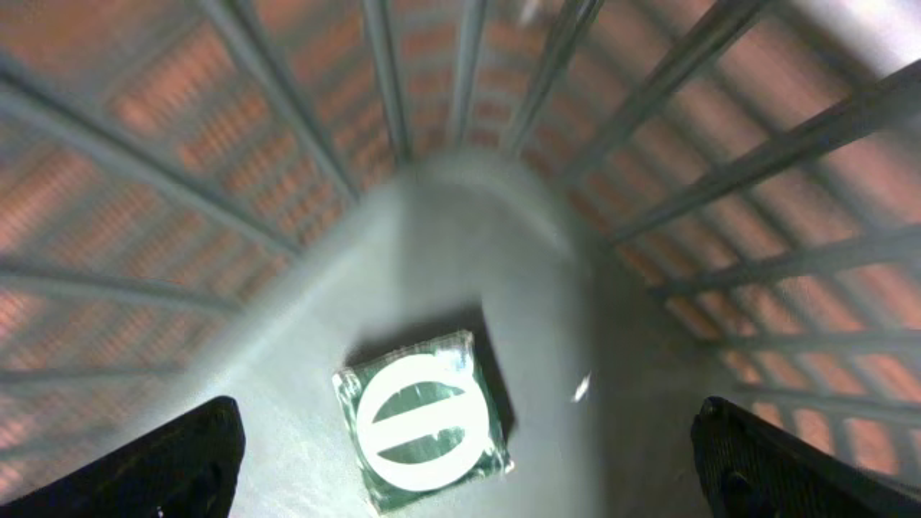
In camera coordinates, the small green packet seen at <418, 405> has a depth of 0.21 m.
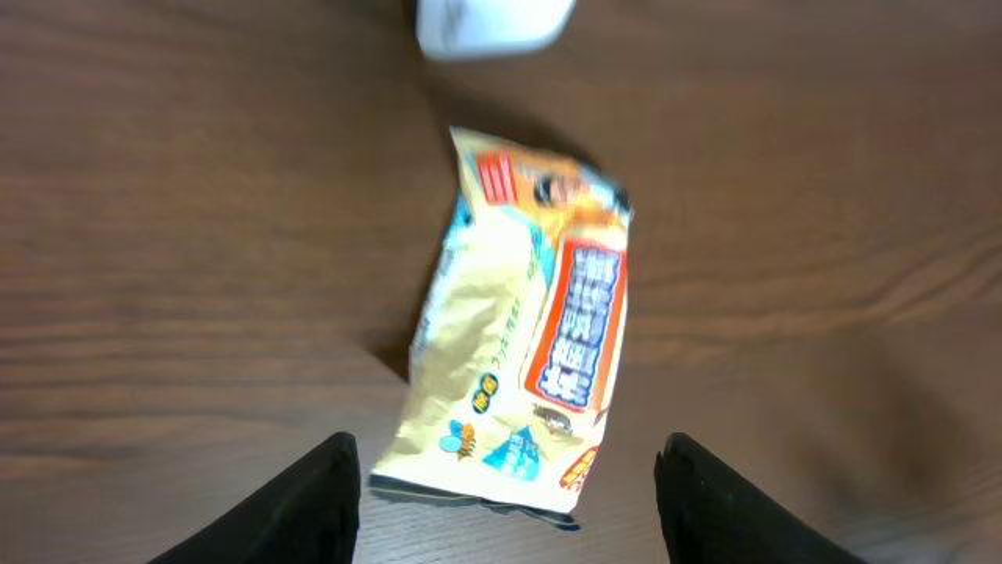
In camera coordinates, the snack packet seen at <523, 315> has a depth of 0.26 m.
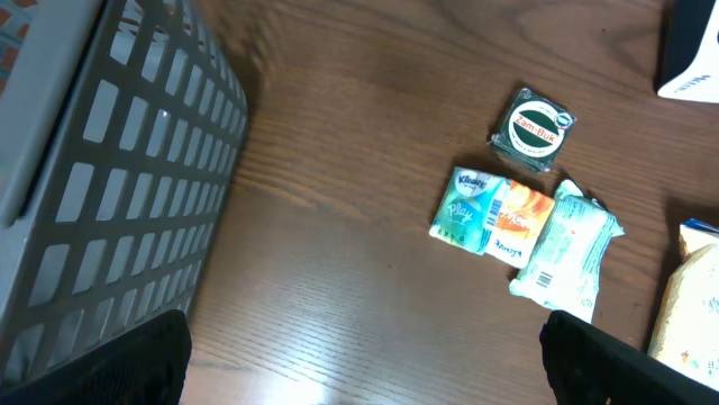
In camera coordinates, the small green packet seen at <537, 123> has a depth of 0.36 m.
